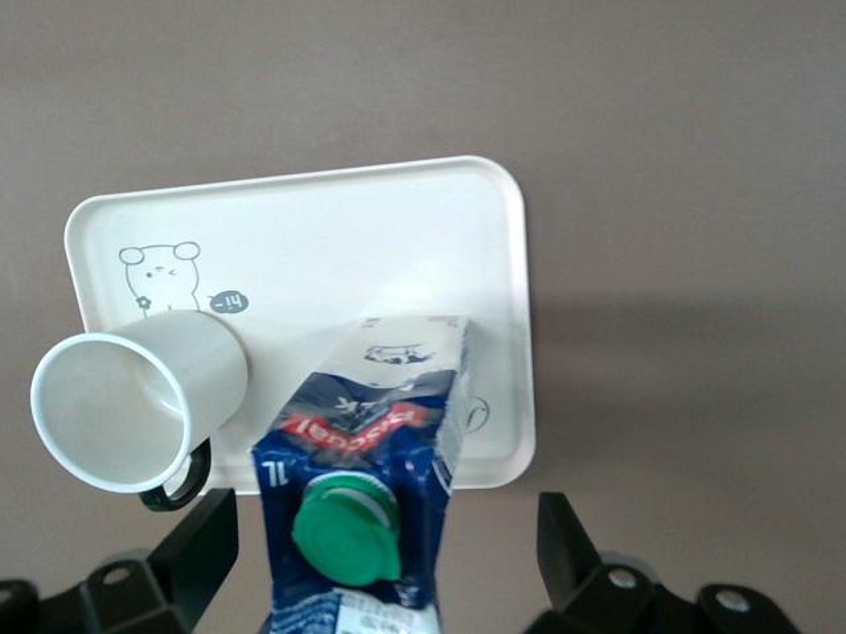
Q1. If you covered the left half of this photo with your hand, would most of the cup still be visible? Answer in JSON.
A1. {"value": "no"}

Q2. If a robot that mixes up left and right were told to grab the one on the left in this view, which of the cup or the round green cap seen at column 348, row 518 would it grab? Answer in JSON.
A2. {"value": "the round green cap"}

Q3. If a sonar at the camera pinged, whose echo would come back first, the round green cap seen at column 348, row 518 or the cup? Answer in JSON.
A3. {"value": "the round green cap"}

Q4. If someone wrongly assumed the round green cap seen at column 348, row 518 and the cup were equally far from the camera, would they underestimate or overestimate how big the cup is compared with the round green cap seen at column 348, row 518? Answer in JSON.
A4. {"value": "underestimate"}

